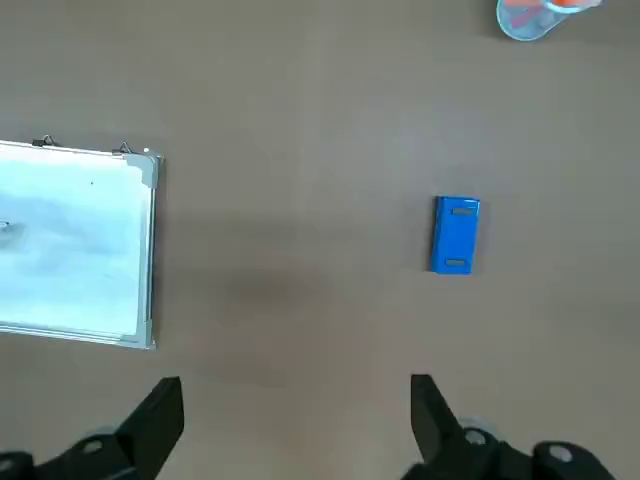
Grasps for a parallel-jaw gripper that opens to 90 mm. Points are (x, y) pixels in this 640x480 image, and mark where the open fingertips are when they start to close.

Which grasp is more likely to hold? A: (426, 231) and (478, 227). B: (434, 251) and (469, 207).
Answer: A

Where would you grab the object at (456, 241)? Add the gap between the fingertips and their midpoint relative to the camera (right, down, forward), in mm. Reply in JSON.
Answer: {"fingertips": [[426, 232], [477, 236]], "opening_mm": 74, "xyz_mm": [189, -10, 560]}

